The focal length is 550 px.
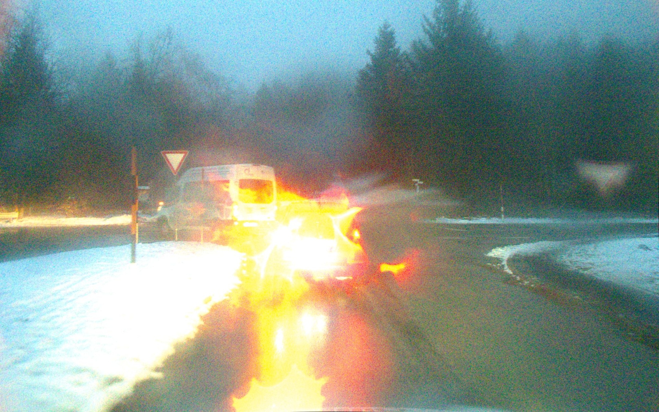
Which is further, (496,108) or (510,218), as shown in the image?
(496,108)

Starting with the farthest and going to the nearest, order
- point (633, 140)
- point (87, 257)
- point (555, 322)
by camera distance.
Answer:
1. point (87, 257)
2. point (633, 140)
3. point (555, 322)

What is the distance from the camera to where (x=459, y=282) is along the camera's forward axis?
36.1 feet

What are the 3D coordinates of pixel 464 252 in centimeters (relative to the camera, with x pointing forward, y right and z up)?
(1670, 392, -143)

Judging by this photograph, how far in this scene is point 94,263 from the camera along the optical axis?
10639 millimetres

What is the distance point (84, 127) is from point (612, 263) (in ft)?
113

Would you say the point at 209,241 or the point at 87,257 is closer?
the point at 87,257

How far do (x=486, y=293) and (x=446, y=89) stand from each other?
44.0 metres

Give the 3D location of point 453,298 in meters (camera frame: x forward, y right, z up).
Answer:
(9.06, 1.94, -1.49)

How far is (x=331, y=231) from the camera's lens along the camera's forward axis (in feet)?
31.2

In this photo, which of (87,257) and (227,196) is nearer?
(87,257)

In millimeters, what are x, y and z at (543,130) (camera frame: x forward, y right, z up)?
(45552, 17152, 5667)

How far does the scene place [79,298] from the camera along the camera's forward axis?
23.9 feet

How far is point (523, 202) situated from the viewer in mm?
49906

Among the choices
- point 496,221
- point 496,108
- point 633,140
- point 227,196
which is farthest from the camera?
point 496,108

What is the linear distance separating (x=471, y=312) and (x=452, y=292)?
5.50 feet

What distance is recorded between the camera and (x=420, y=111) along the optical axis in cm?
5179

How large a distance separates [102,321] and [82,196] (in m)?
37.8

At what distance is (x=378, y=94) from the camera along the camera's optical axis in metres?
56.0

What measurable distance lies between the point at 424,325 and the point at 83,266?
251 inches

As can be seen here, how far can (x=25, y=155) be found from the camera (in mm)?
36028

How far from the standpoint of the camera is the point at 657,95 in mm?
9147

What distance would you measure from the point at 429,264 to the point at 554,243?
7.25 m
